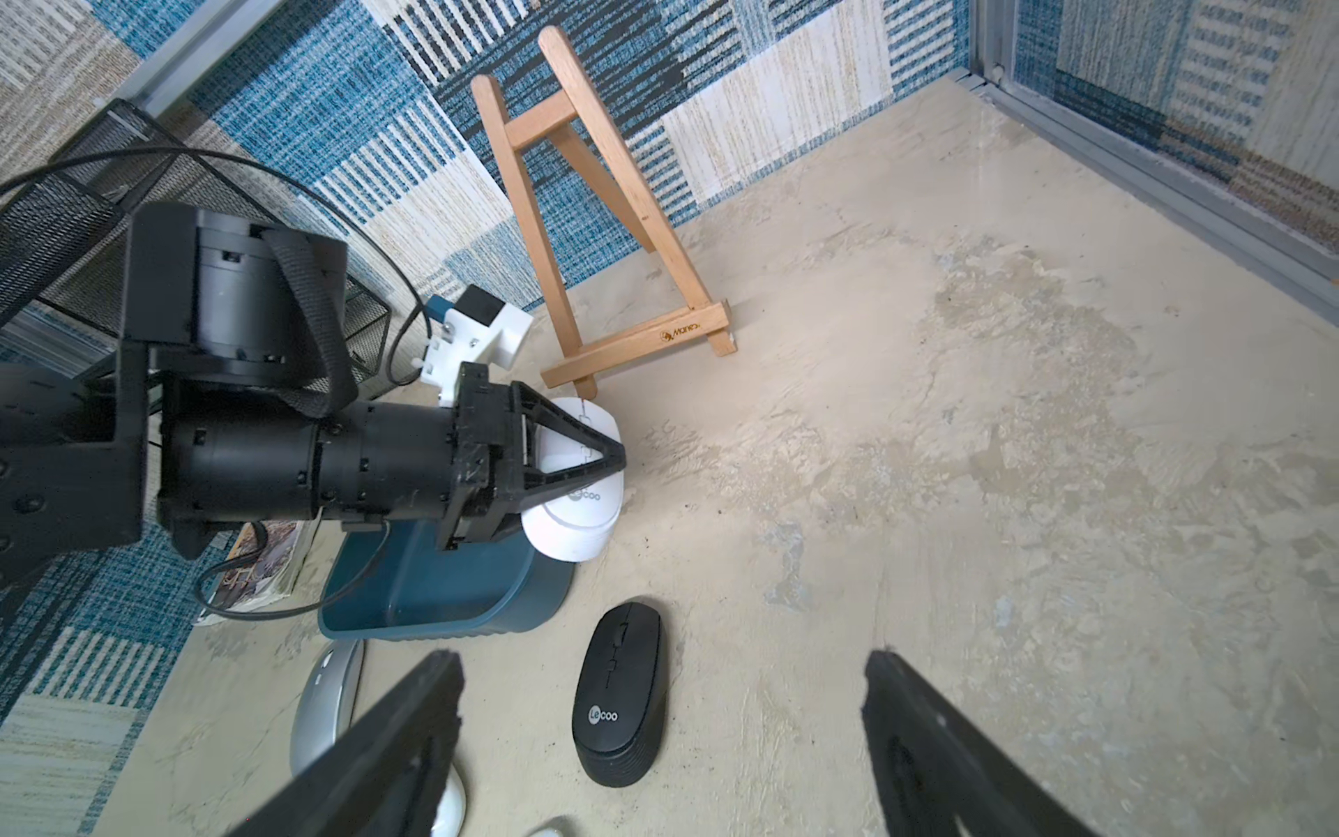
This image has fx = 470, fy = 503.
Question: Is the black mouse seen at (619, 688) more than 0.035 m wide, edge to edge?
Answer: Yes

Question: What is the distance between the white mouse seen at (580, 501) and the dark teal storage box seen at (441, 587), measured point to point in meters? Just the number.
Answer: 0.252

